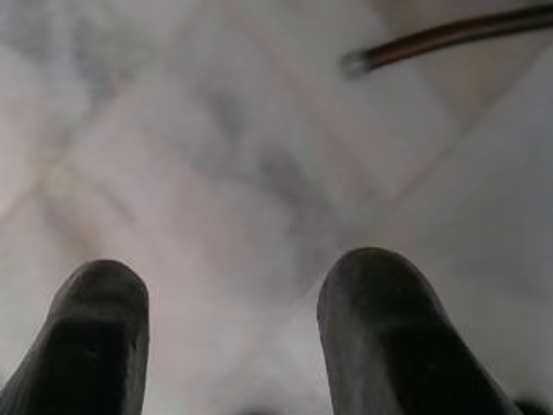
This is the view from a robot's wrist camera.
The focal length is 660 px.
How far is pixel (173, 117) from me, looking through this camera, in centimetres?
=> 67.0cm, roughly.
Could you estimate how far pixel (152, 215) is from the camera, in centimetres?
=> The depth is 65.2cm.
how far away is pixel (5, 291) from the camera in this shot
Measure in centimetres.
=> It's about 62.3cm away.
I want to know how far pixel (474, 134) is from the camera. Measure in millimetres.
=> It's about 716mm away.
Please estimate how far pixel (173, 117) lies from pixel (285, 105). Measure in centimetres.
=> Around 11.5cm, point to point.
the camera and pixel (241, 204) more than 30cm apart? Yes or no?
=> yes
